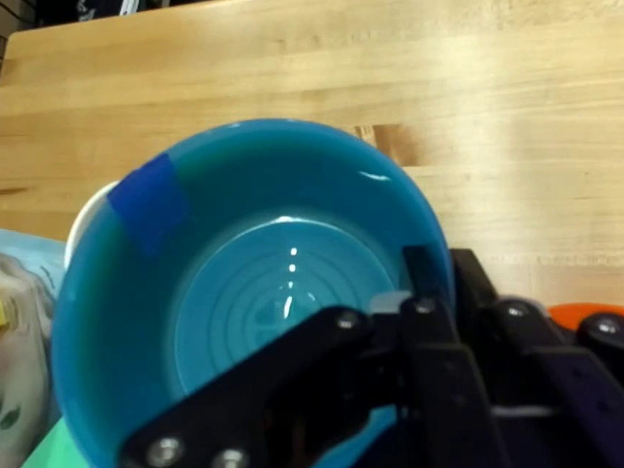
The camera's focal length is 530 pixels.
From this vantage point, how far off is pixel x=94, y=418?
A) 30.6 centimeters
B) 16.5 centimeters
B
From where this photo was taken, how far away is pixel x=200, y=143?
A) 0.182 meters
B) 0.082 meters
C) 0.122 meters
A
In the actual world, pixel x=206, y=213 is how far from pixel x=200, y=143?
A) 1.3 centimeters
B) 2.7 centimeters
B
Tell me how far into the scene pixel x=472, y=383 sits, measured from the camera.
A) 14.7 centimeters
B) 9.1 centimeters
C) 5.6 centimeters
B
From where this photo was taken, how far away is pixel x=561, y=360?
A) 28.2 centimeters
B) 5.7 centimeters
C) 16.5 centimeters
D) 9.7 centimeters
D
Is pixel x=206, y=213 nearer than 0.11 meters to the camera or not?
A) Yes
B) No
B
